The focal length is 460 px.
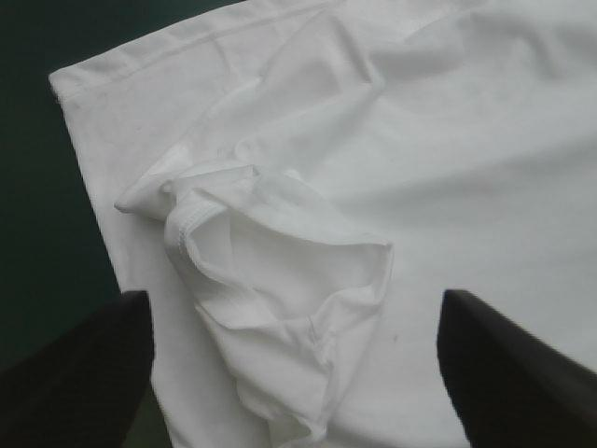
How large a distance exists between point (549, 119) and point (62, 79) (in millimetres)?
348

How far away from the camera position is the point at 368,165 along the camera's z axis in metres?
0.32

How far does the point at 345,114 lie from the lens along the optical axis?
0.33 metres

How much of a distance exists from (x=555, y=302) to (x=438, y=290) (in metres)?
0.08

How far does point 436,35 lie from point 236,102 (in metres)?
0.16

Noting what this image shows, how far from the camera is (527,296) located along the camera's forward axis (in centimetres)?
30.8

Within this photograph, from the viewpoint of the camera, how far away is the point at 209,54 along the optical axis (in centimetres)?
33.8

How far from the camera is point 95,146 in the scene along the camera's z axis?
1.029ft

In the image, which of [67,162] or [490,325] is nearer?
[490,325]

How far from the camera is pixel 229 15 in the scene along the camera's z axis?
348mm

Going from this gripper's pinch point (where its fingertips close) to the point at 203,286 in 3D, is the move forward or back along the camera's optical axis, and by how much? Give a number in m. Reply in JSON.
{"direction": "forward", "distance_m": 0.110}

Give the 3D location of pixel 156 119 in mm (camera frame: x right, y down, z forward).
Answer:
(-97, -58, 325)

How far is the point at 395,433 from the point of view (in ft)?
0.94

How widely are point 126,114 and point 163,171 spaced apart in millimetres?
56

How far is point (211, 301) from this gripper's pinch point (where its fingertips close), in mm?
123

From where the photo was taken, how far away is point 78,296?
302 mm

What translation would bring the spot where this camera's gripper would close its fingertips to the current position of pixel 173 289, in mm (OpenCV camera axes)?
(-78, 24, 170)

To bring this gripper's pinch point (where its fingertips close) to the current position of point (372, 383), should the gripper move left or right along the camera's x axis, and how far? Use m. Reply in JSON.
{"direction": "right", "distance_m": 0.048}

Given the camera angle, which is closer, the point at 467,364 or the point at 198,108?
the point at 467,364

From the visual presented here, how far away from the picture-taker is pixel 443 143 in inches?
12.94

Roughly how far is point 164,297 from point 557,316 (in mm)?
254

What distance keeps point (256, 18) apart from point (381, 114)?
0.12 m

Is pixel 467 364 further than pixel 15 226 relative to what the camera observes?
No

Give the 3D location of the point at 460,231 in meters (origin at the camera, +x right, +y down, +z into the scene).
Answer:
(0.113, 0.020, 0.315)

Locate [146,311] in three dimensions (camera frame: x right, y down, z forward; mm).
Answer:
(-37, 27, 115)
